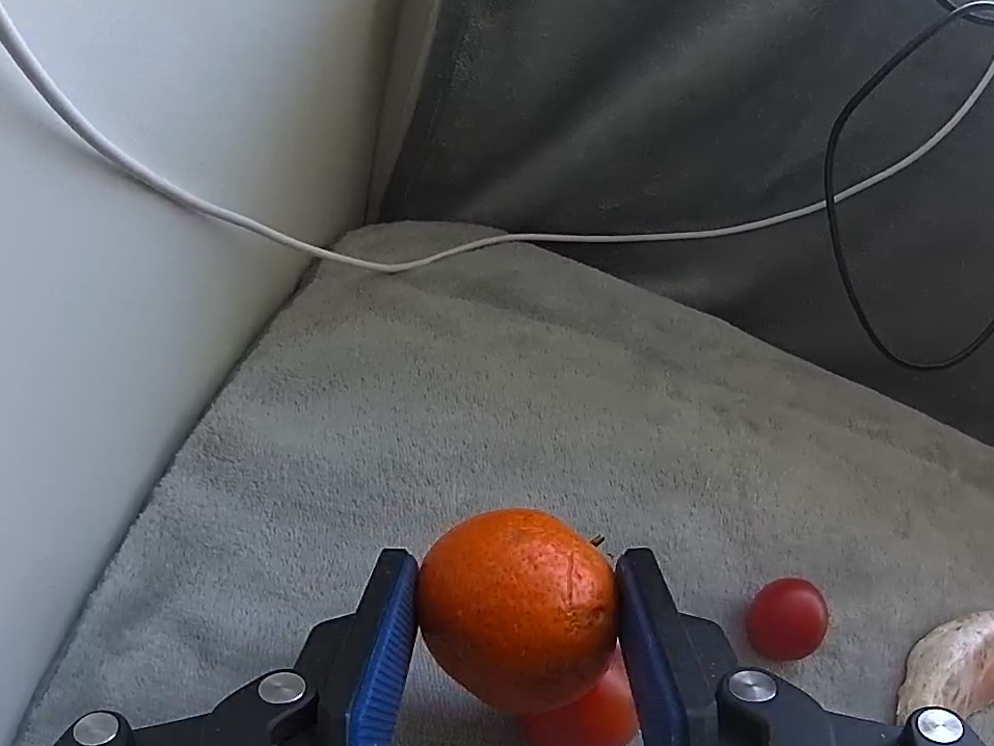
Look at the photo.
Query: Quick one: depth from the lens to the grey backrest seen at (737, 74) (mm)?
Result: 217 mm.
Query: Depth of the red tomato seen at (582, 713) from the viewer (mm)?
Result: 123 mm.
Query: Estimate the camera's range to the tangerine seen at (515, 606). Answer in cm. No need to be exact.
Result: 11 cm.
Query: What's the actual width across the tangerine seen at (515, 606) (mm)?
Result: 40 mm.
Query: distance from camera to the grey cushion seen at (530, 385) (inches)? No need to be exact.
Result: 9 in.
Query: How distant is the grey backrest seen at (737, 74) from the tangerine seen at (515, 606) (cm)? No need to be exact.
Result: 22 cm.
